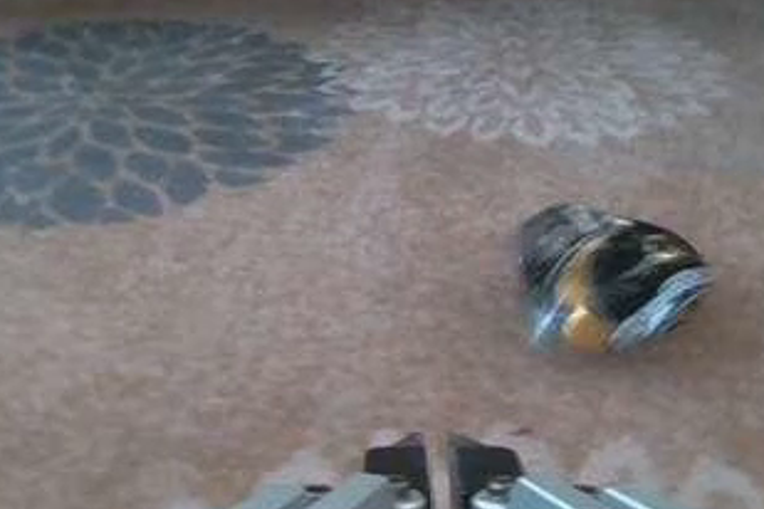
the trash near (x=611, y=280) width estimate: 85 mm.
